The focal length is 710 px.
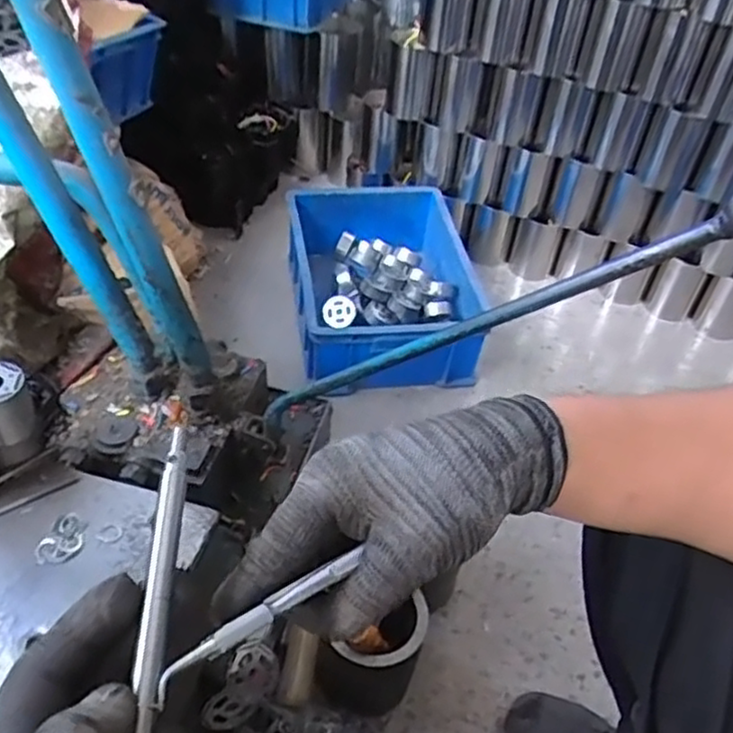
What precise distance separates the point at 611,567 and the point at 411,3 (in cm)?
139.1

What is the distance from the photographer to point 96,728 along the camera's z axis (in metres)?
0.237

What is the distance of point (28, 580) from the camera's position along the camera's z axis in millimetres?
429

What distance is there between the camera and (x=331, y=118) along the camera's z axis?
4.973 ft

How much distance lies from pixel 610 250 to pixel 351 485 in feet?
3.768

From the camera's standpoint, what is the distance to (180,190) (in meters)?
1.374

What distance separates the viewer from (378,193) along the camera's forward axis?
134.2cm

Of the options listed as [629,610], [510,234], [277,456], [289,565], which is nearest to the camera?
[289,565]

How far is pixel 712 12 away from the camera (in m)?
0.996

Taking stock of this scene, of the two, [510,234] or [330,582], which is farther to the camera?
[510,234]

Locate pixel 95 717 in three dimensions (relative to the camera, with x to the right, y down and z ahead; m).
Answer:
(-0.095, 0.123, 0.243)

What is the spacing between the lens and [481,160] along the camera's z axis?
1.316 m

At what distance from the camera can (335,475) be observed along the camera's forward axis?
31.8cm

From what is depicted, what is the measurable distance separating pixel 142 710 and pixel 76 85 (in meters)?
0.358

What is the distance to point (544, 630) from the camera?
0.886 m

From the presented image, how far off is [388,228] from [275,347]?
0.355m

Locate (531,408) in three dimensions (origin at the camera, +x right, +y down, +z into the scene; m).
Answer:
(0.080, 0.021, 0.344)

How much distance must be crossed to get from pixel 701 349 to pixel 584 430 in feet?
3.533

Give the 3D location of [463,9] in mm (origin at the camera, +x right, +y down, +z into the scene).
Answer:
(154, -568, 1152)

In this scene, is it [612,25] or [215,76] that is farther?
[215,76]

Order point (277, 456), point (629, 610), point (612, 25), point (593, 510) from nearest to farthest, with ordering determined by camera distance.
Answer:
point (593, 510), point (629, 610), point (277, 456), point (612, 25)

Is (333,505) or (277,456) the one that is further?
(277,456)

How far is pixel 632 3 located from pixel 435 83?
1.121ft
